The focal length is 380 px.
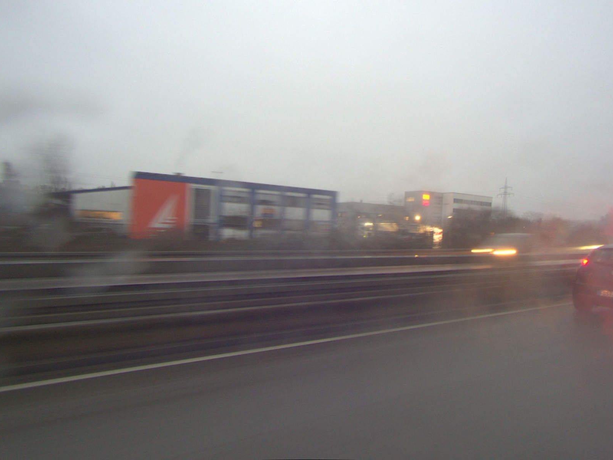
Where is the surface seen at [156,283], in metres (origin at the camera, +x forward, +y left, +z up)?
(6.00, 2.37, -0.81)

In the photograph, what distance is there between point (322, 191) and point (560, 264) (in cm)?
4542

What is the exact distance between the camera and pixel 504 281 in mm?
10587

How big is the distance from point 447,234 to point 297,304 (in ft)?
86.4

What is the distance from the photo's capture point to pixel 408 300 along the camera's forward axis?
25.7 ft

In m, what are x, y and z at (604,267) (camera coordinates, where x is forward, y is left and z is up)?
(6.21, -4.96, -0.60)

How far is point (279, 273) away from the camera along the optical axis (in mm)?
7146

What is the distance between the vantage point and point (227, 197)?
46130mm

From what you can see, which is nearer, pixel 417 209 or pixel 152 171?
pixel 152 171

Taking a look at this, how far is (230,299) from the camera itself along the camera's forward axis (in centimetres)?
582

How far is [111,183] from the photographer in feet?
159

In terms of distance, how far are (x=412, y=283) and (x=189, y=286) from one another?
4.52m

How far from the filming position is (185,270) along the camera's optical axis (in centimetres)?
579

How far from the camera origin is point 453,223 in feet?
98.1

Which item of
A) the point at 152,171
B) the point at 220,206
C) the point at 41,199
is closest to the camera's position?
the point at 41,199

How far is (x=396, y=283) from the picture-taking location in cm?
761

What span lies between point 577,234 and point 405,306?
125 inches

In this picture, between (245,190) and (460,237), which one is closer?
(460,237)

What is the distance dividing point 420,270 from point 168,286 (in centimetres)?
585

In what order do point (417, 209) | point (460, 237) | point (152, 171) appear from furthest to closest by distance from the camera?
point (417, 209)
point (152, 171)
point (460, 237)

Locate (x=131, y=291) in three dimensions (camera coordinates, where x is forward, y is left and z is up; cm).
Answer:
(519, 240, -81)

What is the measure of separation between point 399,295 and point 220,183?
39.6m

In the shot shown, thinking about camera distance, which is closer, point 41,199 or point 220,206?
point 41,199
